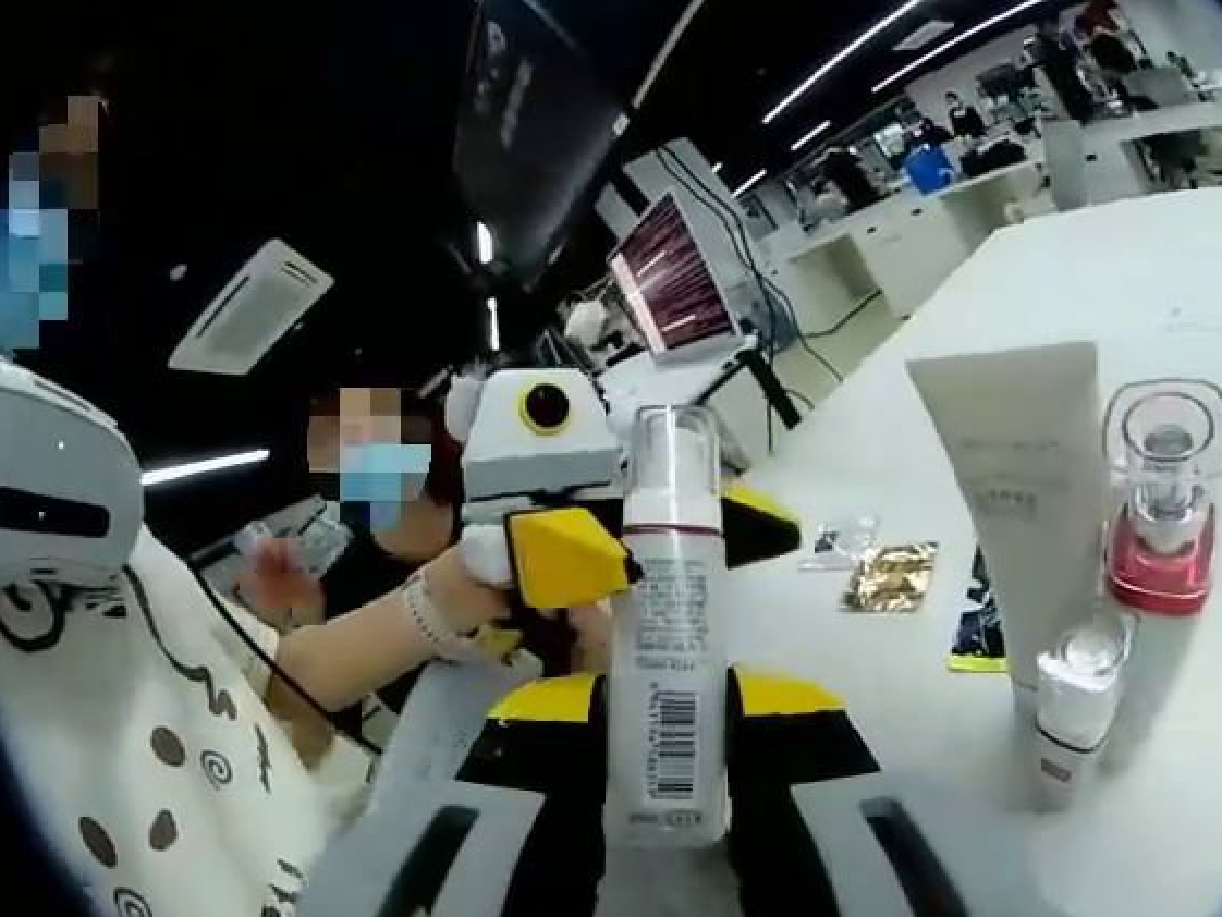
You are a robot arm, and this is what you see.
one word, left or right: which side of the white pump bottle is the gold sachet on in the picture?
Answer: right
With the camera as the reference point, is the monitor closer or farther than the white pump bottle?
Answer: farther
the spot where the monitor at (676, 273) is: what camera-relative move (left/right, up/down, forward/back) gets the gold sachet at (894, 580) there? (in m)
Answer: left 0.147, up 0.370, forward 0.353
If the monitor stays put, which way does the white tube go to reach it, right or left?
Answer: left
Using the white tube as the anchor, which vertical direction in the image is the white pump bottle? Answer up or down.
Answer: down
